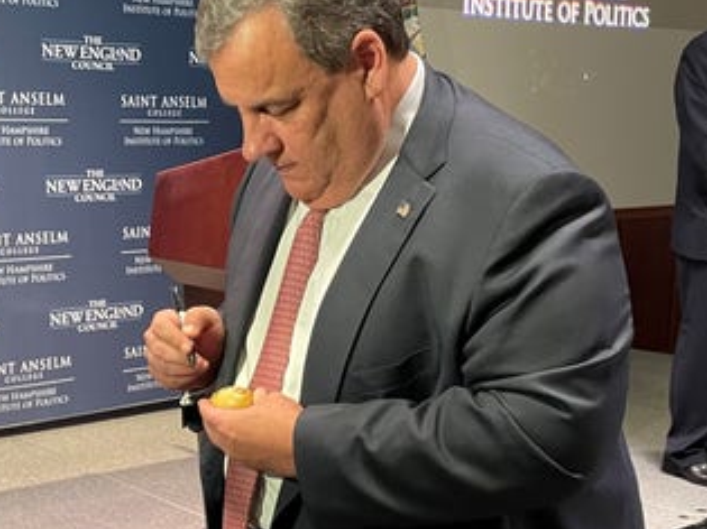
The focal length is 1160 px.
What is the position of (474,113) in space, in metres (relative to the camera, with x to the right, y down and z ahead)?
(0.13, -0.16, 1.25)

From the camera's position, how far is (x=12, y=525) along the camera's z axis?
3.30 m

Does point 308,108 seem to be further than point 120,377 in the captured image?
No

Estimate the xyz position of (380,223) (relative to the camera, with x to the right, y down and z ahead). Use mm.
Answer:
(27, -43, 1182)

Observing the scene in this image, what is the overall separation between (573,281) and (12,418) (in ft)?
10.8

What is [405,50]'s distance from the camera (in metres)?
1.23

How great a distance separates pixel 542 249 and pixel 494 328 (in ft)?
0.29

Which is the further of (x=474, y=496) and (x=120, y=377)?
(x=120, y=377)

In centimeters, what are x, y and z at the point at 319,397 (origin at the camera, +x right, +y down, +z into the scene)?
(-3, 14, 118)

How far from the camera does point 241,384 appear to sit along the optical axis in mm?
1343

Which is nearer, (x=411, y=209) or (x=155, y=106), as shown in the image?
(x=411, y=209)

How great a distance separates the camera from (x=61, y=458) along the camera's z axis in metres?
3.91

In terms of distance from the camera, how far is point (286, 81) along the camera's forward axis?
3.73ft

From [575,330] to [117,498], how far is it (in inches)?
108

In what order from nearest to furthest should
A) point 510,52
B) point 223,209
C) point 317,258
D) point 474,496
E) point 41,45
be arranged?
point 474,496 → point 317,258 → point 223,209 → point 41,45 → point 510,52

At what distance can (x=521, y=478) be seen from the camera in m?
1.09

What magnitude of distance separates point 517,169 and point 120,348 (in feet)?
10.9

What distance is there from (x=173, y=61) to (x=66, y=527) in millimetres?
1820

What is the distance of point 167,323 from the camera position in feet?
4.48

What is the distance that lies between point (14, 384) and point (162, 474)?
2.10 feet

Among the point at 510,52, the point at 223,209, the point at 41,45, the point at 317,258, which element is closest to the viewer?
the point at 317,258

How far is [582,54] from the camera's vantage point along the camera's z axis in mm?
5919

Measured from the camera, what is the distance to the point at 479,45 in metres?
5.41
